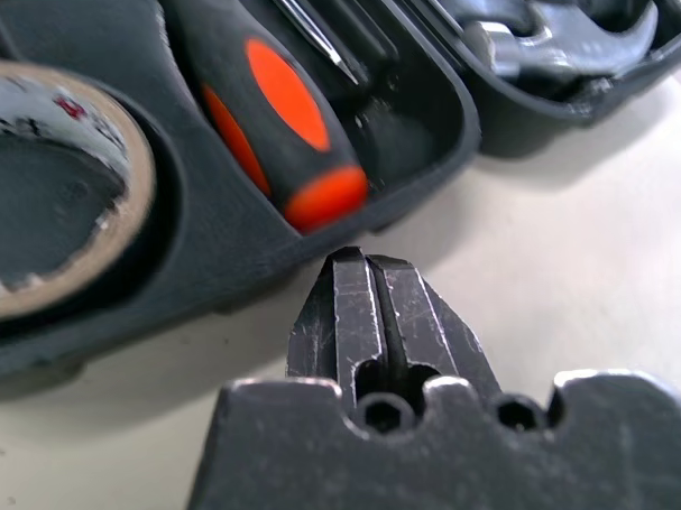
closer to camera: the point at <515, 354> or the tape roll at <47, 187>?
the tape roll at <47, 187>
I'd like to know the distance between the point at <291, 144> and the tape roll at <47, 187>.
1.9 in
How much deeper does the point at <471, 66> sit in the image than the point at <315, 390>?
2.7 in
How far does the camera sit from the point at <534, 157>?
6.2 in
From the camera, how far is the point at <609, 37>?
6.1 in
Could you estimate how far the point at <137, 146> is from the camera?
3.3 in
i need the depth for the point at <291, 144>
3.7 in
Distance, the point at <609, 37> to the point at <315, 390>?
6.7 in
